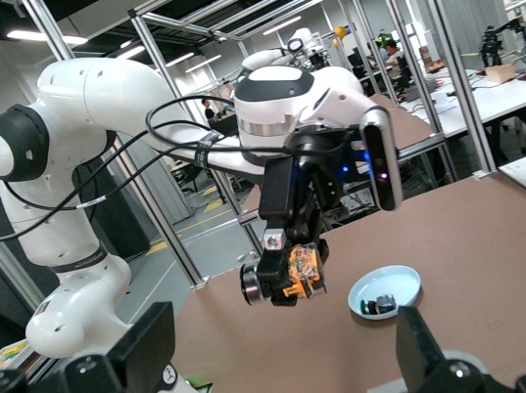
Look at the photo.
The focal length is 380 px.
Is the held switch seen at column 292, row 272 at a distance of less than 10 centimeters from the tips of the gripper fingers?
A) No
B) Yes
A
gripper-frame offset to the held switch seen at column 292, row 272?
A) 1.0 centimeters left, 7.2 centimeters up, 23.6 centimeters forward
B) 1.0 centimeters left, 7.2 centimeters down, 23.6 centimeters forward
B
